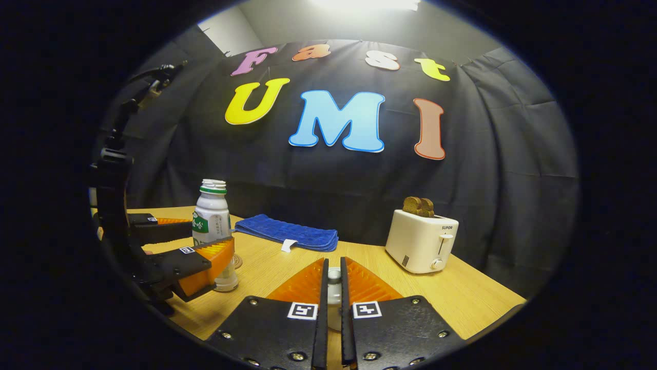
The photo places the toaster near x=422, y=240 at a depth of 31.8 centimeters.
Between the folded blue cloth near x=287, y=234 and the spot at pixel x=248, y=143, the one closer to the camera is the folded blue cloth near x=287, y=234.
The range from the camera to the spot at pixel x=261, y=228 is 52.0 centimeters.
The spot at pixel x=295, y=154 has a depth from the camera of 61.2 centimeters.
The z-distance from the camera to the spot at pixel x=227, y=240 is 16.2 centimeters.
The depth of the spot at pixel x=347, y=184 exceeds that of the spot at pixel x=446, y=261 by 28.7 centimeters.
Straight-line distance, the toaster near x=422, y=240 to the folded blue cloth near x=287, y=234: 39.6 centimeters.
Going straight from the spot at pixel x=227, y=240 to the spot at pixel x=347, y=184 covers 47.6 centimeters.
